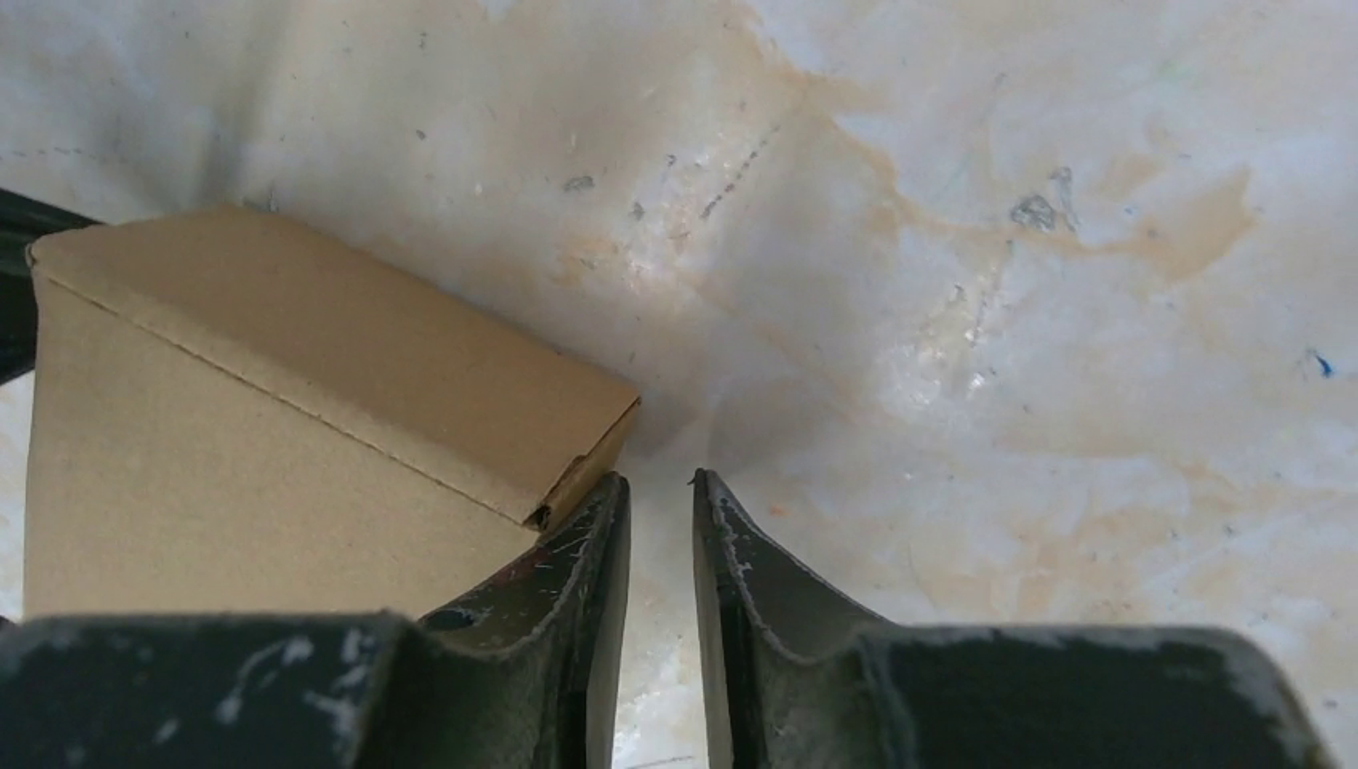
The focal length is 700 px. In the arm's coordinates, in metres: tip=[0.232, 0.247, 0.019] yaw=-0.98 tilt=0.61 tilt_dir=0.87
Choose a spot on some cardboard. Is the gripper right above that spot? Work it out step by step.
Cardboard: pixel (317, 441)
Where the gripper would land: (667, 471)
Gap right in the image ≈ -0.044 m
Gap up in the image ≈ 0.024 m
Image right, in the arm's axes = (cos(yaw), sin(yaw)) = (cos(-0.98), sin(-0.98)) = (0.557, -0.830)
Image up, in the arm's axes = (-sin(yaw), cos(yaw)) = (0.830, 0.557)
Move = gap right * image right + gap up * image up = -0.044 * (0.557, -0.830) + 0.024 * (0.830, 0.557) = (-0.005, 0.050) m
Goal = tip + move = (0.232, 0.247) + (-0.005, 0.050) = (0.227, 0.297) m
Length of the move = sqrt((-0.005)^2 + 0.050^2) = 0.050 m
Lined up (within 0.02 m)? 0.050 >= 0.02, so no
